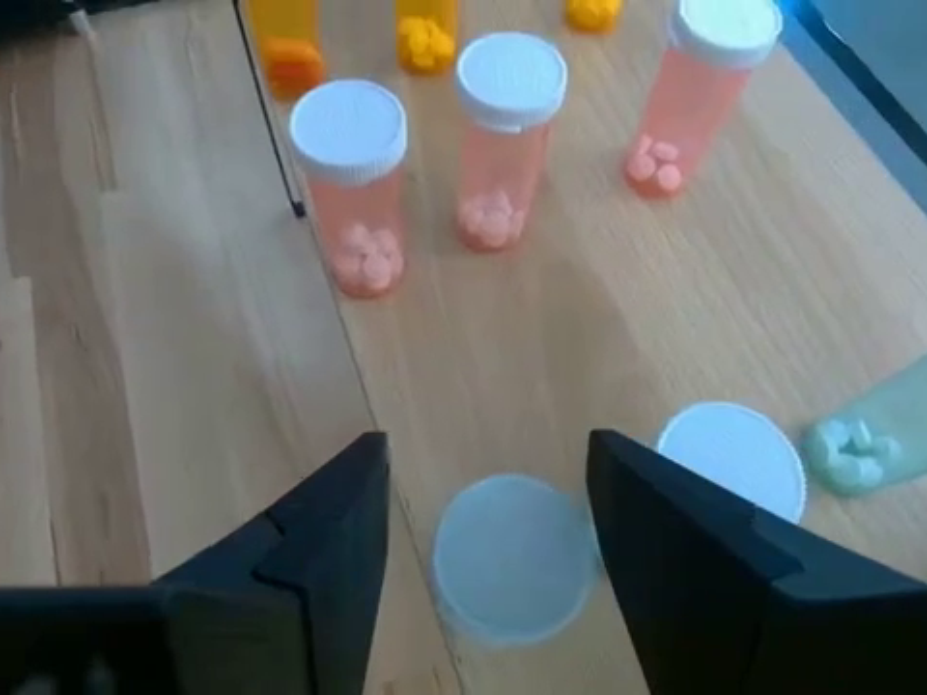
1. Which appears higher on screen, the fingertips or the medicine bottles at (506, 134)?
The medicine bottles at (506, 134).
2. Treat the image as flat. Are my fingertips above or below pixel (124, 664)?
Above.
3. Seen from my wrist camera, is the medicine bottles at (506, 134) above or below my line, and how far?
Up 5.1 cm.
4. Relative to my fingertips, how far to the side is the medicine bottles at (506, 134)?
Right 0.6 cm.
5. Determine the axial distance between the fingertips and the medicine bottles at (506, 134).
6.4 cm.
